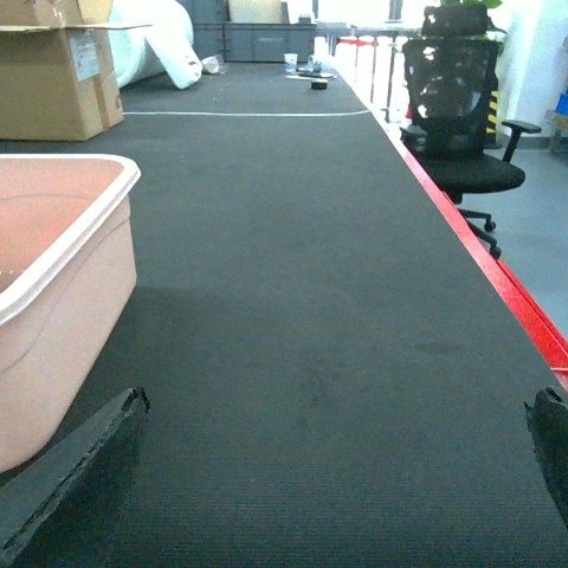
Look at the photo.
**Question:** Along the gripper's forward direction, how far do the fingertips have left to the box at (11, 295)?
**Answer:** 151 millimeters.

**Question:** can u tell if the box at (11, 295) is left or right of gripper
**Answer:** Left.

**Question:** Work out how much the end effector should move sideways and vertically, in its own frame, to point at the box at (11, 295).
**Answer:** Left 169 millimeters, down 64 millimeters.

